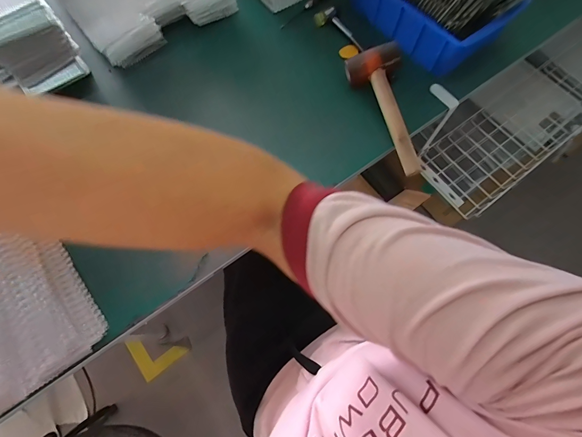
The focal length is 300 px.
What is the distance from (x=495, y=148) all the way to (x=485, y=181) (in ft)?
0.37

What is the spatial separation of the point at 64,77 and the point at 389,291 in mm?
641

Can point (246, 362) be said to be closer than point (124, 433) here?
Yes

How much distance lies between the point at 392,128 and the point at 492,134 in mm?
419

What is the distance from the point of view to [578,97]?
0.85 meters

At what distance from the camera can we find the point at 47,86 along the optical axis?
0.51 metres

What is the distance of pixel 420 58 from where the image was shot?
591 millimetres

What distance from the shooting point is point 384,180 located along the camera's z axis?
1.11 m

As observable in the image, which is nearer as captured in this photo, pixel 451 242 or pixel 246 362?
pixel 451 242

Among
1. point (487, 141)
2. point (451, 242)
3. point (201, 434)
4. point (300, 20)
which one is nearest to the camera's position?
point (451, 242)

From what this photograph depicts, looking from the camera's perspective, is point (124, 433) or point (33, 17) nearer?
point (33, 17)

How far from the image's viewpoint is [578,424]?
11.6 centimetres

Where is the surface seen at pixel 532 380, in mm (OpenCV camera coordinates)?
(103, 69, 128)

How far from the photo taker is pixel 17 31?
44.1 cm

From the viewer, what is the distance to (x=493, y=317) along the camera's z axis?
5.35 inches

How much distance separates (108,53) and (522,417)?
702 mm

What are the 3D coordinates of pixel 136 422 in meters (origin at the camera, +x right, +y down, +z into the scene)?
(-0.508, 0.672, 0.990)

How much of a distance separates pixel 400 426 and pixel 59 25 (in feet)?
2.23

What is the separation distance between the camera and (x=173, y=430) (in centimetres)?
100.7

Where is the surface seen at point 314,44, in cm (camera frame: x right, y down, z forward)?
(4.8, -35.8, 61.7)

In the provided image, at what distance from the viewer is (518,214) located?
89.9 cm

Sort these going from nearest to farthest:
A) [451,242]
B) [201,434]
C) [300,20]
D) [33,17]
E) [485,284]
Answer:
[485,284]
[451,242]
[33,17]
[300,20]
[201,434]

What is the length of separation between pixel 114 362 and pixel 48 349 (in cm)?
82.3
